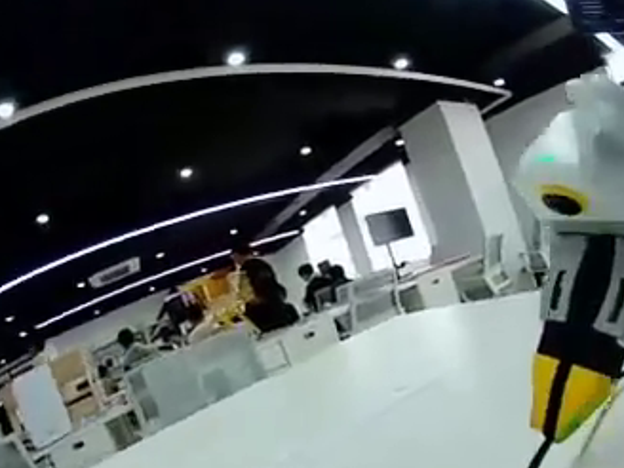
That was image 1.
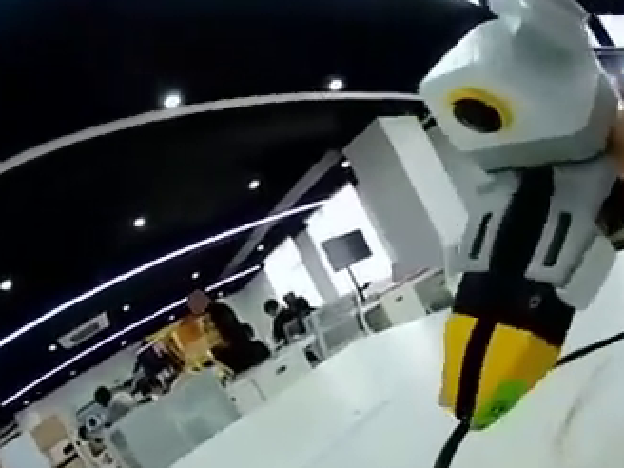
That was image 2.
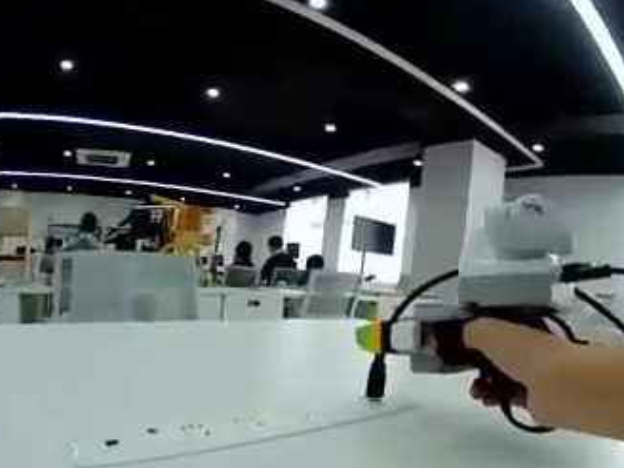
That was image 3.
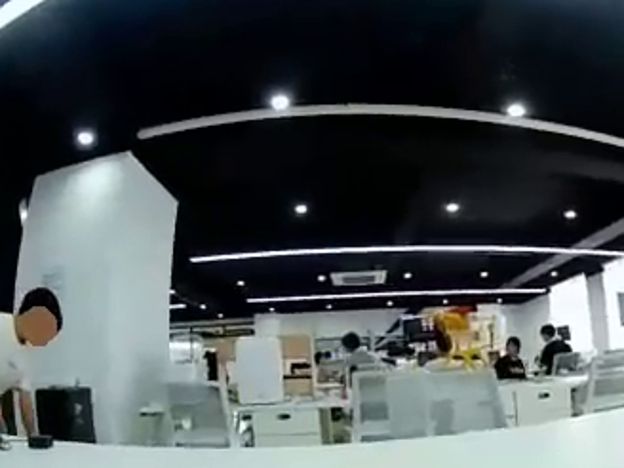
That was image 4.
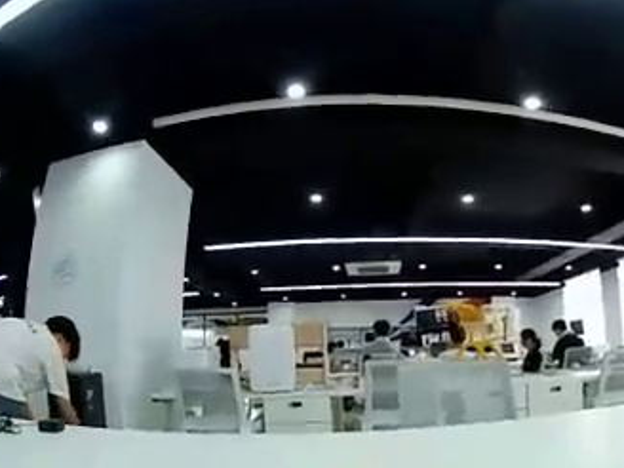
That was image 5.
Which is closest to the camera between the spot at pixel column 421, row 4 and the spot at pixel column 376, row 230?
the spot at pixel column 421, row 4
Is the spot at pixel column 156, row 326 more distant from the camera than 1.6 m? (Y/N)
Y
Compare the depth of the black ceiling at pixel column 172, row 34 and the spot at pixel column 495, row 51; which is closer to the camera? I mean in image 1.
the black ceiling at pixel column 172, row 34
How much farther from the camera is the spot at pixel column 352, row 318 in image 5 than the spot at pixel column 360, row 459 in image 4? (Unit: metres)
4.57 m
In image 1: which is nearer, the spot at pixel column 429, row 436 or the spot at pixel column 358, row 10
the spot at pixel column 429, row 436
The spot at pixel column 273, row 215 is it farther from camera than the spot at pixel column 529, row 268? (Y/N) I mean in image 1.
Y
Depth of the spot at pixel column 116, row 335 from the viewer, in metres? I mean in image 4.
2.45 m
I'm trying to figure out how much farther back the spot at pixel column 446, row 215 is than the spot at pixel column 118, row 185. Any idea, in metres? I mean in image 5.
2.17 m
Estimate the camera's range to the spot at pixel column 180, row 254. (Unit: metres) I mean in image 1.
6.17 m
